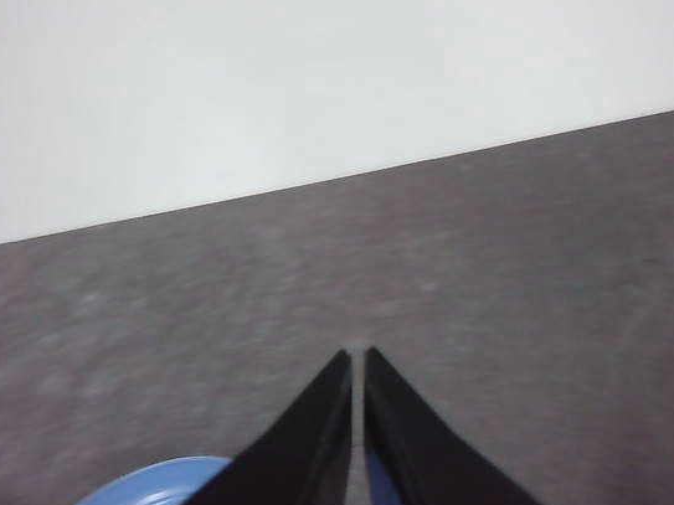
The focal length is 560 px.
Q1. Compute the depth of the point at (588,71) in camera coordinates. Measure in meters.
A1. 0.651

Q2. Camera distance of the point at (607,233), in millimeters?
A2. 512

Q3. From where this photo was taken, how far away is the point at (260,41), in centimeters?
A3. 68.1

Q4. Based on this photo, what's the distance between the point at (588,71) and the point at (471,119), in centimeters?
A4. 14.6

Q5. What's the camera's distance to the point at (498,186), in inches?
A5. 25.1

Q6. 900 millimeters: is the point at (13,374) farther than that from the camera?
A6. No.

